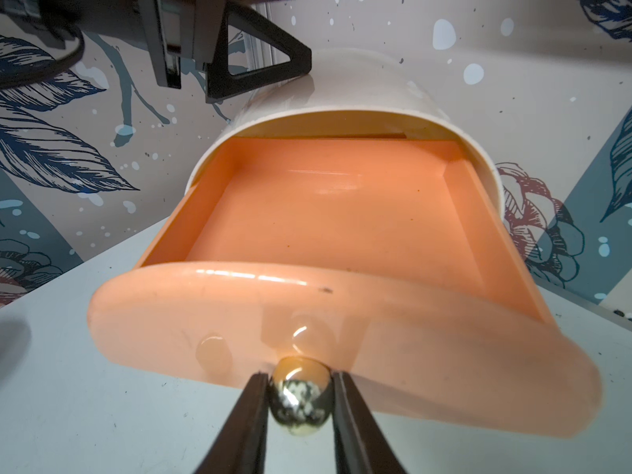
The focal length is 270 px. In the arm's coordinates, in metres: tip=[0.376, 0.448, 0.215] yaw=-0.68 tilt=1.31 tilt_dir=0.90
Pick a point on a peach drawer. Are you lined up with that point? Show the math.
Peach drawer: at (326, 213)
Going straight down, the gripper lands at: (298, 385)
Offset right in the picture ≈ 0.018 m
Offset up in the picture ≈ 0.102 m
Picture right, in the arm's axes = (cos(yaw), sin(yaw)) = (cos(-0.68), sin(-0.68)) = (0.778, -0.629)
Picture up, in the arm's axes = (-sin(yaw), cos(yaw)) = (0.629, 0.778)
Move = offset right * picture right + offset up * picture up = 0.018 * (0.778, -0.629) + 0.102 * (0.629, 0.778) = (0.078, 0.068) m
Goal = tip + move = (0.376, 0.448) + (0.078, 0.068) = (0.454, 0.516) m
Length of the move = sqrt(0.078^2 + 0.068^2) = 0.103 m
Lined up (within 0.02 m)? 0.103 >= 0.02, so no
